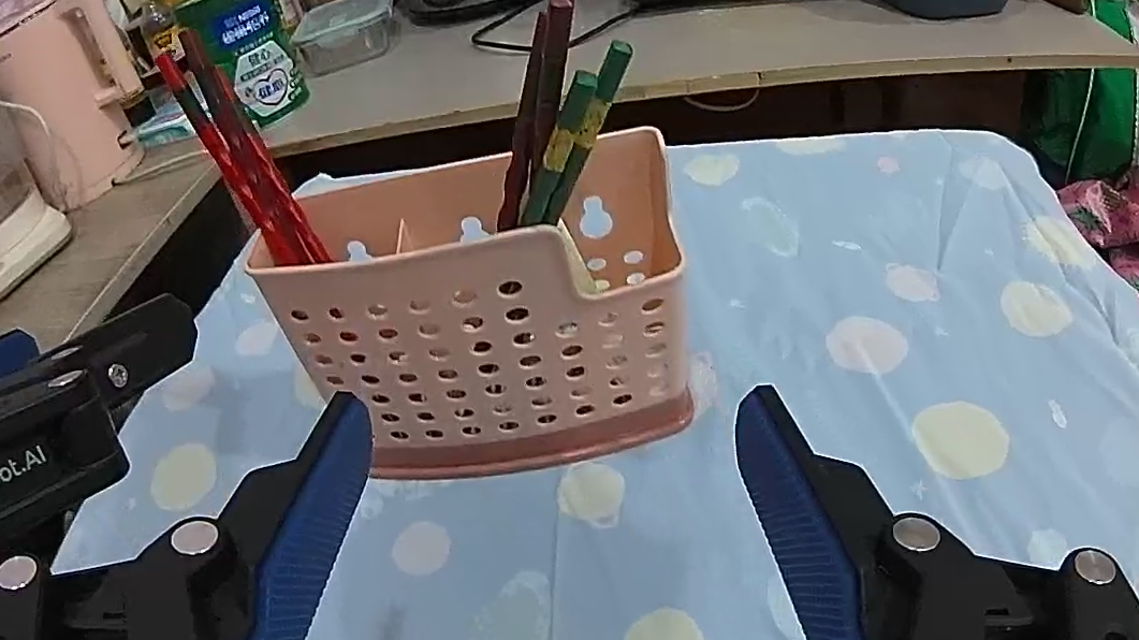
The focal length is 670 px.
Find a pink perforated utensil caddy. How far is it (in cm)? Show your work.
Position in the image: (486, 331)
Edge pixels: (292, 348), (684, 282)
Span in pixels = √((684 - 292)² + (348 - 282)²) = 398 px
Physical span ≈ 17.9 cm
Distance from the camera = focal length × physical span / span in pixels = 670 × 17.9 / 398 = 30.1 cm
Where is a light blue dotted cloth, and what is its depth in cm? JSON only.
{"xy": [926, 331], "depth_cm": 34.6}
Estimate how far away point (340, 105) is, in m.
0.77
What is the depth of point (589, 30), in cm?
79.3
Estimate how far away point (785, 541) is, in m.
0.09
